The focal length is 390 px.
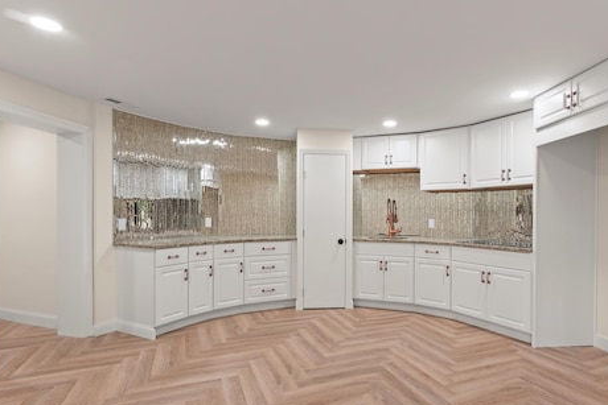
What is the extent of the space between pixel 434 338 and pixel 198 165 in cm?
349

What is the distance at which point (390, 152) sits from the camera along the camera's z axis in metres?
5.04

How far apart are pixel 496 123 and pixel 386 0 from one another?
275cm

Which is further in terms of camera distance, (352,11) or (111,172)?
(111,172)

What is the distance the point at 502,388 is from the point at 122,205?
12.9 ft

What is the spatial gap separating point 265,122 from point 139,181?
1551mm

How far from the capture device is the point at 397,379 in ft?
8.89

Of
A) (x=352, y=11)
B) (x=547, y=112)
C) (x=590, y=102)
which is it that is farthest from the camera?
(x=547, y=112)

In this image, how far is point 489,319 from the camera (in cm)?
377

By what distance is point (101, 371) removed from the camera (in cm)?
302

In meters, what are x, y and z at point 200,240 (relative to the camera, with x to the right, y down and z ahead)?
(-1.16, 0.44, 4.45)

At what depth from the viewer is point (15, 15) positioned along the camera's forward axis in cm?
223

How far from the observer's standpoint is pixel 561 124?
3.07 meters

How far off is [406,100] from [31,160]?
13.1ft

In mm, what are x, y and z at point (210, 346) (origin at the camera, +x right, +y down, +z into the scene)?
(-845, 1330, 3557)

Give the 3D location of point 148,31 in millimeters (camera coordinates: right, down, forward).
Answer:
(-891, -992, 2351)

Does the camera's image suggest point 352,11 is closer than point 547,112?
Yes

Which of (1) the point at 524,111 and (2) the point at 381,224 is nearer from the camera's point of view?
(1) the point at 524,111

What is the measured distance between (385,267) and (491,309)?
1.35m

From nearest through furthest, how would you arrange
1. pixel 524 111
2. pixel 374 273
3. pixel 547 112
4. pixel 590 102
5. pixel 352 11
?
1. pixel 352 11
2. pixel 590 102
3. pixel 547 112
4. pixel 524 111
5. pixel 374 273

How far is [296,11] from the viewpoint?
82.0 inches

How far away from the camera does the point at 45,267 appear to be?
4271mm

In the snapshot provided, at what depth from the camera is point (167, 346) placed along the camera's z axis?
11.8ft
